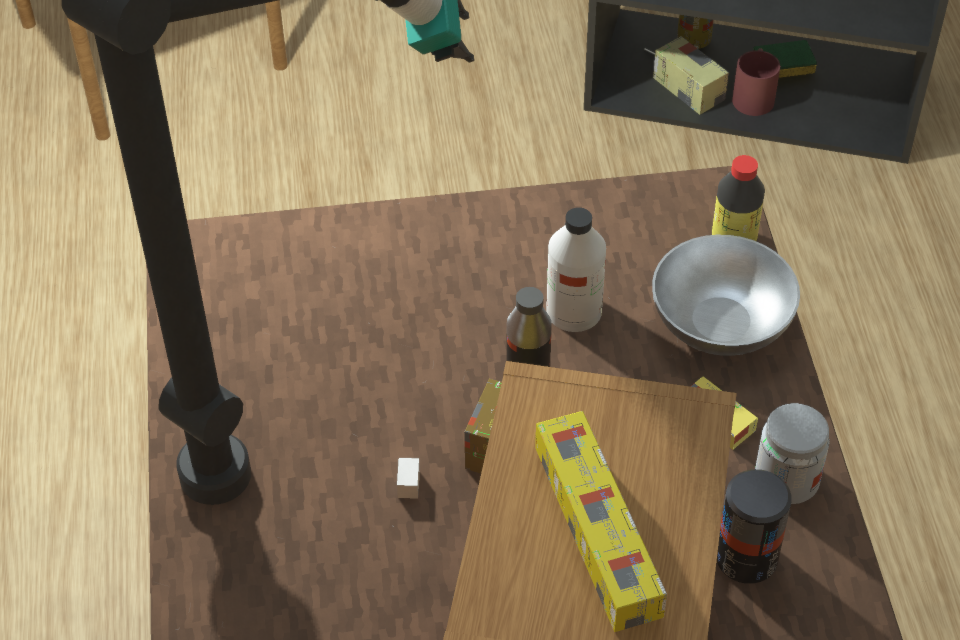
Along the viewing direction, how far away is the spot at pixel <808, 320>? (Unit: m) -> Roughly 3.08 m.
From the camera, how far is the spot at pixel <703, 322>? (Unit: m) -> Roughly 2.09 m.
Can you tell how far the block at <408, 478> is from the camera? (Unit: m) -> Roughly 1.92 m.
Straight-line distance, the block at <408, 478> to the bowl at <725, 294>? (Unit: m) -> Roughly 0.46 m.
